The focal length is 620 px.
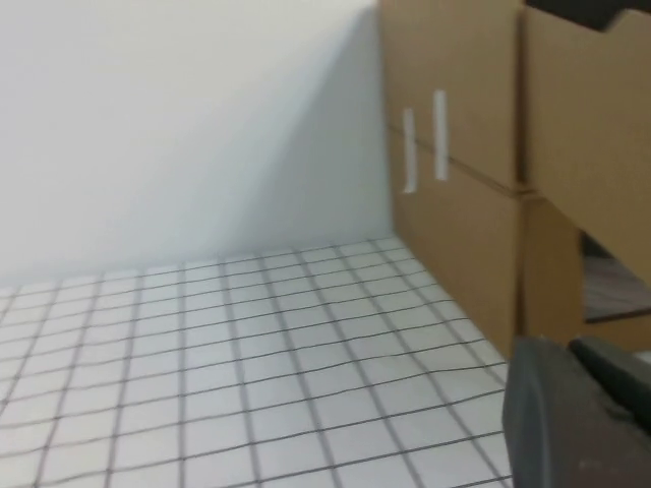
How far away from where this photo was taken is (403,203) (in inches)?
28.02

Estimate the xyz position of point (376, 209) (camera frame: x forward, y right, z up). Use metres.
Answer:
(0.781, 0.062, 0.050)

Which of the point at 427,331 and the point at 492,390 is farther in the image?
the point at 427,331

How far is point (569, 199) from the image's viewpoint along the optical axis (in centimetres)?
37.1

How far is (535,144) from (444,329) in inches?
8.09

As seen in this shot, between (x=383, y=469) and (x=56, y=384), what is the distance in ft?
0.987

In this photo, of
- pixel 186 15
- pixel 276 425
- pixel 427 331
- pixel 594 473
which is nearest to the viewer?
pixel 594 473

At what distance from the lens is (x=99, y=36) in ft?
2.135

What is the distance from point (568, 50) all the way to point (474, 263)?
0.214 meters

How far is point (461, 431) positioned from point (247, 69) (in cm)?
45.6

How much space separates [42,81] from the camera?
0.659m

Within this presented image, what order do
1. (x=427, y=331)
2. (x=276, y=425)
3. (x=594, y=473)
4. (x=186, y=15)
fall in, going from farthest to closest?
(x=186, y=15), (x=427, y=331), (x=276, y=425), (x=594, y=473)

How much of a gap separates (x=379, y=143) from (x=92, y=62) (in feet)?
1.088

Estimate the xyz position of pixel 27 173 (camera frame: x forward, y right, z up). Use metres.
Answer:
(0.692, -0.332, 0.085)

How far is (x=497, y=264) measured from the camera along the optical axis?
0.472 metres

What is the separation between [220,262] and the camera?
2.519 ft

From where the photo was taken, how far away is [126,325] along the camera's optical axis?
0.624m

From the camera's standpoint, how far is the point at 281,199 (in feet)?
2.485

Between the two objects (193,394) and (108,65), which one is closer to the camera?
(193,394)

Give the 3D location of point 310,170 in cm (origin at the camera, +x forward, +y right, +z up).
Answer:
(74.8, -2.1, 9.6)

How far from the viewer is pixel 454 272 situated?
0.581m

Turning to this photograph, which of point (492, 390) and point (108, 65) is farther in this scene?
point (108, 65)

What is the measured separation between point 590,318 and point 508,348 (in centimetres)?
6.4
